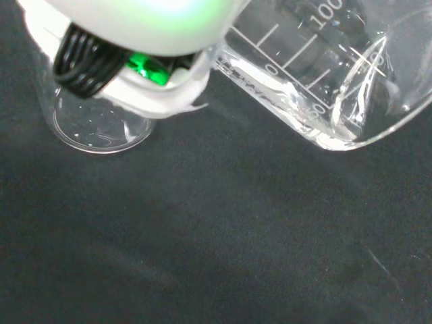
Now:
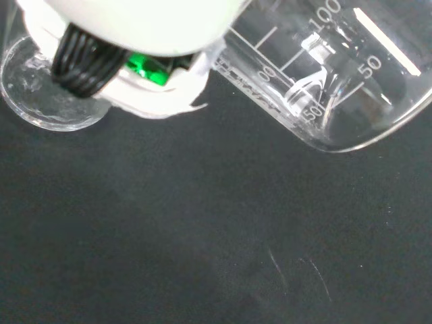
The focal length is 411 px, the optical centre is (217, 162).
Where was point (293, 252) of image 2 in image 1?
[401, 250]
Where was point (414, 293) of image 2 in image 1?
out of view
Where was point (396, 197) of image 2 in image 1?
out of view
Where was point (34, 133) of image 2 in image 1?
[85, 158]
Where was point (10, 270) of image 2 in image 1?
[71, 296]
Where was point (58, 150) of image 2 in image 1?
[110, 170]
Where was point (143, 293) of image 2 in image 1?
[219, 312]
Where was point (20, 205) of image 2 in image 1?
[77, 229]
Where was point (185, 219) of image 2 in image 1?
[256, 224]
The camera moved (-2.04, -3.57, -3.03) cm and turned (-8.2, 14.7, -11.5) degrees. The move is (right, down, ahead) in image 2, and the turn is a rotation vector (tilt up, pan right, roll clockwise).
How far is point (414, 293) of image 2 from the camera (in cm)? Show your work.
Match in image 1: out of view, so can't triangulate
Depth ≈ 34.1 cm
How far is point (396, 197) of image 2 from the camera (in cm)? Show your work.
Match in image 1: out of view, so can't triangulate
Depth ≈ 36.7 cm
